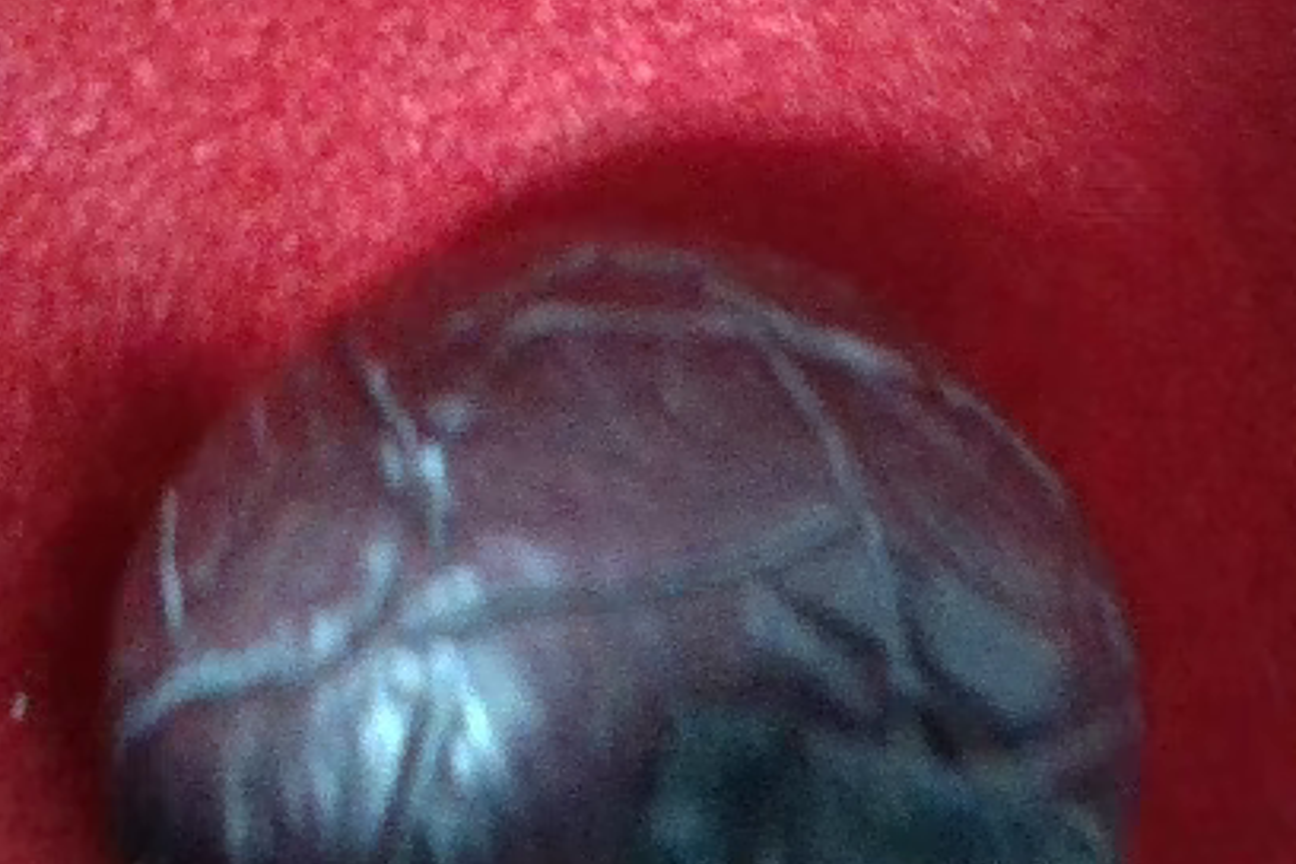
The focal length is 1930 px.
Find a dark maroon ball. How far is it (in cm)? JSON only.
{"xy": [621, 675], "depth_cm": 9.5}
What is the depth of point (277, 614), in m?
0.099
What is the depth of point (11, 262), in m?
0.140
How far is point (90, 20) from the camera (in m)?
0.137
